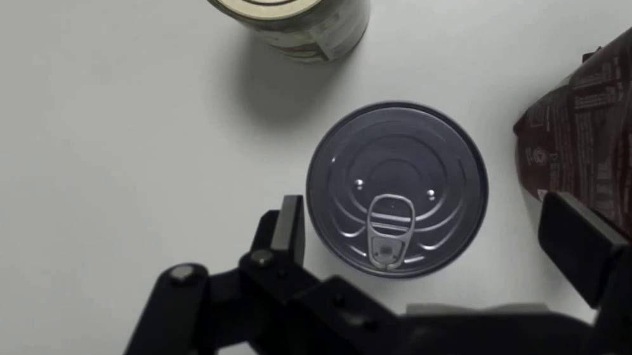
Operator: Is the camera closer to the spot at <501, 303> than to the spot at <324, 218>? Yes or no?
Robot: No.
Operator: Estimate the real-world distance between the spot at <158, 67> and the spot at <124, 161>.
Robot: ~7 centimetres.
Operator: Less than 47 centimetres between the lens and the spot at <124, 161>? Yes or no?
Robot: Yes.
Operator: How far apart are the spot at <193, 212> and the spot at <459, 267> in real space, point to point?
Robot: ~18 centimetres.
Operator: How much distance separates the camera from the spot at <459, 267>?
Robot: ~28 centimetres.
Operator: Could you work out the distance between the spot at <324, 218> and the spot at <370, 45>?
Robot: ~14 centimetres.
Operator: Depth estimate for the spot at <193, 212>, please.
Robot: ~30 centimetres.
Operator: From the camera, how far is the spot at <158, 67>?
Robot: ~30 centimetres.
